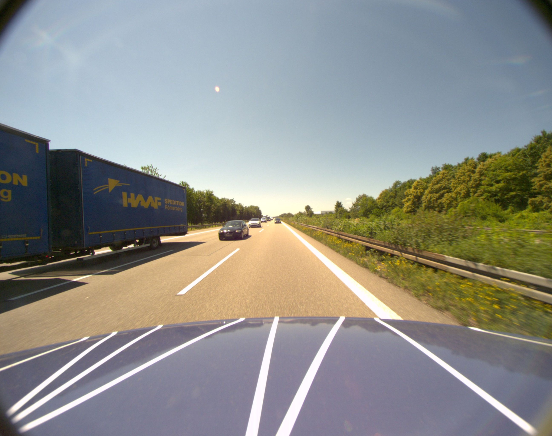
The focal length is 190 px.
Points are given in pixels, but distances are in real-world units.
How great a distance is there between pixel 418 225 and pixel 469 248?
1455mm

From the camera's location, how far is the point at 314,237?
44.8 ft

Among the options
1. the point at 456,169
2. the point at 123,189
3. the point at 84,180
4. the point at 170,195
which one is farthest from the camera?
the point at 456,169

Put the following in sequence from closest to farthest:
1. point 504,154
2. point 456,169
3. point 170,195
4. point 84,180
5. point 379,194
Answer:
point 84,180, point 170,195, point 504,154, point 456,169, point 379,194

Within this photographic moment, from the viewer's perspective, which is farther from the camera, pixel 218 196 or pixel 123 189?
pixel 218 196

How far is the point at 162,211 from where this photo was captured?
1109 cm

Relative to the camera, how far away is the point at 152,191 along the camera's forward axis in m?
10.3

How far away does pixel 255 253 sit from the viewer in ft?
29.1

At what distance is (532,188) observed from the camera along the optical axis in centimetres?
2732

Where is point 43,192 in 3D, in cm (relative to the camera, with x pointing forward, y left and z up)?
(544, 655, 78)

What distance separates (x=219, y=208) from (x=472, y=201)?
56.5m

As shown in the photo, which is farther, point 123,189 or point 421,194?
point 421,194

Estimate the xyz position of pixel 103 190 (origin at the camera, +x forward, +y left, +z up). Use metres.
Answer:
(7.34, 6.56, 1.13)

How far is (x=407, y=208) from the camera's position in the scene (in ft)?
174

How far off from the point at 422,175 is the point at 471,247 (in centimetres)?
7388

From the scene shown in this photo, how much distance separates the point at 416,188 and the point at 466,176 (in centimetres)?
1497

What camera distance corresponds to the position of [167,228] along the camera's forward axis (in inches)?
454

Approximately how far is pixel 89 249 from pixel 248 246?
682 cm

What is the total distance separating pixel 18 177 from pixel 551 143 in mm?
54098

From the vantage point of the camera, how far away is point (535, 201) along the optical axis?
2668cm

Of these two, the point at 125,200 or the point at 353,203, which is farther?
the point at 353,203

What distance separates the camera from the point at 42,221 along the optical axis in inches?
211

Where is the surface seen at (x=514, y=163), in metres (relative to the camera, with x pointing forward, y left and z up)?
(29.73, -36.44, 8.72)
